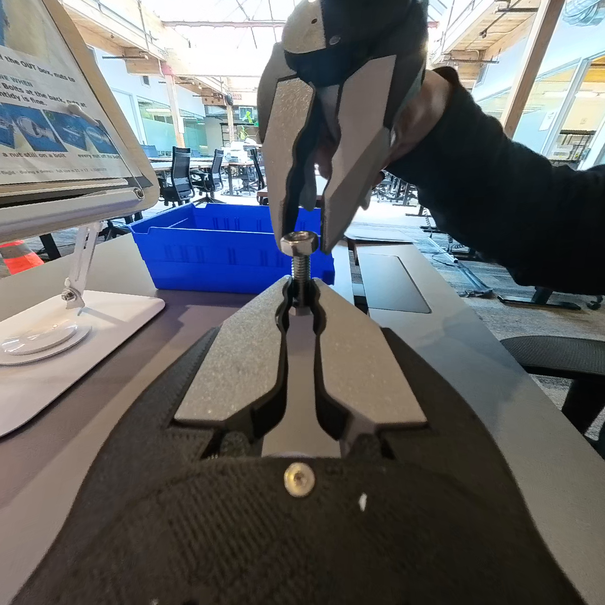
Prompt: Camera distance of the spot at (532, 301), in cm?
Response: 198.6 cm

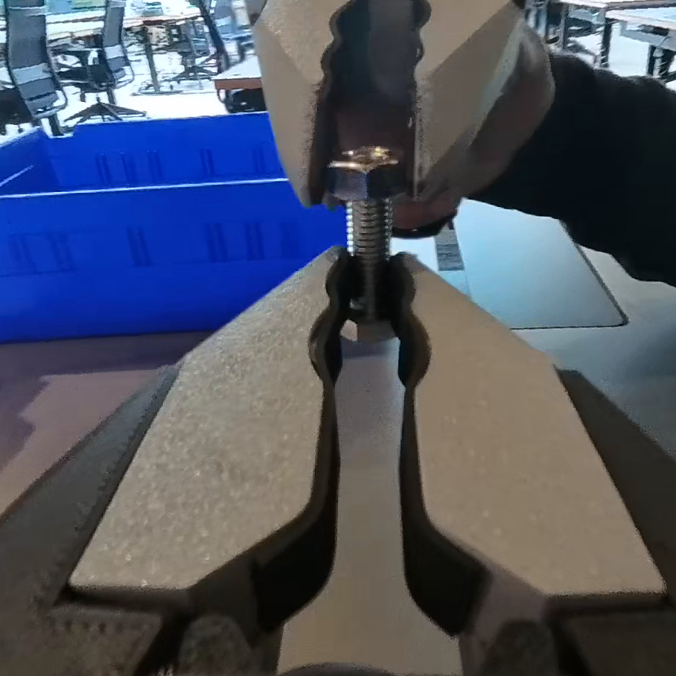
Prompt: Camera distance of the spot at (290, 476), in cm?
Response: 7.8 cm

